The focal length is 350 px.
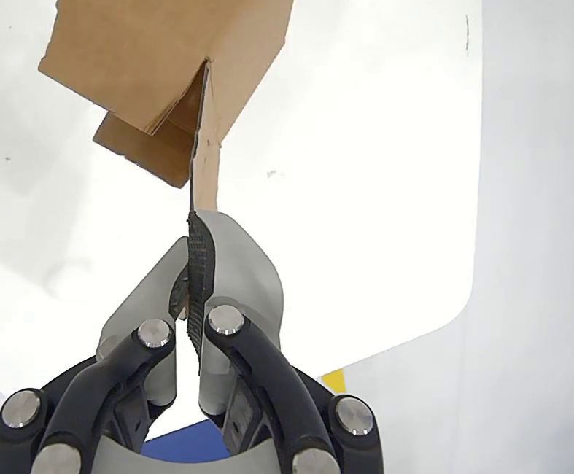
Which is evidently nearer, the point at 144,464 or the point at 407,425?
the point at 144,464

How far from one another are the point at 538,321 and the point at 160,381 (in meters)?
2.274

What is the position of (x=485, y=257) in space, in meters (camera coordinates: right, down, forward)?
(0.781, 0.086, 1.585)

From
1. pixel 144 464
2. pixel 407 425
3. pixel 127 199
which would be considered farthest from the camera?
pixel 407 425

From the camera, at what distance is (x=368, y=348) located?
50.5 cm

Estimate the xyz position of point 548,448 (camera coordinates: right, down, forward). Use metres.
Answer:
(1.820, 1.474, 2.738)

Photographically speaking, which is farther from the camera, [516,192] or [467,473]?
[467,473]

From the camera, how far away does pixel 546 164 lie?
4.829ft

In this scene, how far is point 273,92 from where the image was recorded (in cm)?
31.6

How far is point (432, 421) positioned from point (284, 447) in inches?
91.26

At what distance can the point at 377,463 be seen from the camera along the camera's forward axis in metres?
0.071

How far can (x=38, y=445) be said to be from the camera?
0.061 meters

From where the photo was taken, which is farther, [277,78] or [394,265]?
[394,265]

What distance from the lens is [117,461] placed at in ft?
0.187

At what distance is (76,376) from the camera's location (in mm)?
69

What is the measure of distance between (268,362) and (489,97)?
1.407 m

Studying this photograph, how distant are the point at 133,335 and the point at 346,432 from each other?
0.166ft

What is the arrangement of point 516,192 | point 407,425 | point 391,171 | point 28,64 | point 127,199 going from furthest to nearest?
point 407,425 → point 516,192 → point 391,171 → point 127,199 → point 28,64

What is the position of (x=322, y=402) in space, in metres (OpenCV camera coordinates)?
(0.007, 0.036, 0.080)

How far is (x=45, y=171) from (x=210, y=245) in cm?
25.2

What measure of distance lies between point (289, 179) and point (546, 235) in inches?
66.32

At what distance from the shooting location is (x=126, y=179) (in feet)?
0.968

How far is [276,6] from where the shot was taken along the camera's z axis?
163 millimetres
